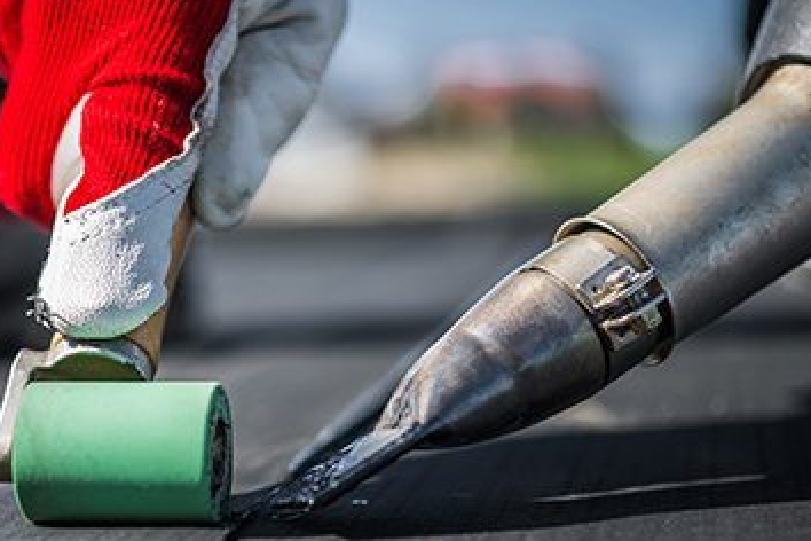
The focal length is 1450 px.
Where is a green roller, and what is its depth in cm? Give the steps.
Pixel: (122, 452)
Edge pixels: (14, 452), (230, 452)
Span in pixels = 230 - 14 = 216 px
Actual span ~ 4.0 cm
Distance from the camera = focal length * actual span / span in pixels = 1450 * 4.0 / 216 = 26.9 cm
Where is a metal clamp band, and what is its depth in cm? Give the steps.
Pixel: (612, 299)
Edge pixels: (560, 241), (663, 356)
Span in pixels = sqrt((663 - 560)**2 + (356 - 241)**2) = 154 px
Actual span ~ 3.1 cm
Distance from the camera = focal length * actual span / span in pixels = 1450 * 3.1 / 154 = 29.2 cm
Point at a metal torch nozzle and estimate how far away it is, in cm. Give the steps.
Pixel: (512, 361)
Edge pixels: (278, 507), (649, 273)
Span in pixels = sqrt((649 - 278)**2 + (507 - 273)**2) = 439 px
Actual span ~ 8.6 cm
Distance from the camera = focal length * actual span / span in pixels = 1450 * 8.6 / 439 = 28.4 cm
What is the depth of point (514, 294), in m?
0.288
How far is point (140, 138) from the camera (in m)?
0.287
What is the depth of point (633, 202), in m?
0.297
